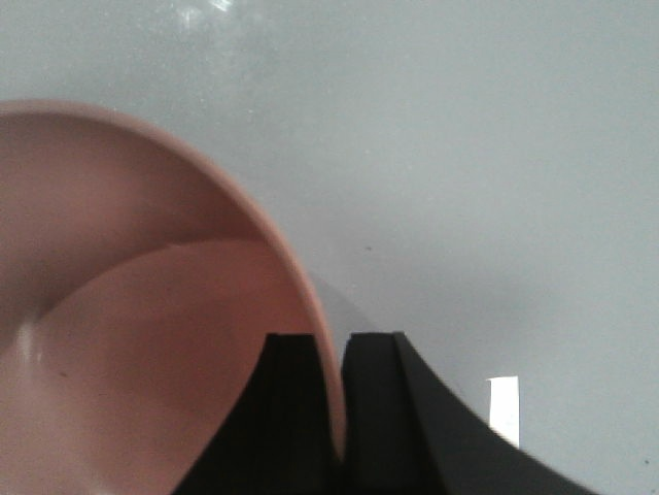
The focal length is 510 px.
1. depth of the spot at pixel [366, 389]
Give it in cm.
It's about 9.1 cm away.
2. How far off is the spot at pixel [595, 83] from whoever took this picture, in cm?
The depth is 16.4 cm.
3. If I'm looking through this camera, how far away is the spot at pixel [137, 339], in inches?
Close to 6.3 in.
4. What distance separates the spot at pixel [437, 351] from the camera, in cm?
Roughly 16.5 cm.
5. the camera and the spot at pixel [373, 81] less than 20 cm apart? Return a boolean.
True
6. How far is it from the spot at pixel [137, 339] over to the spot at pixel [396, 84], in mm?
It's about 117 mm.
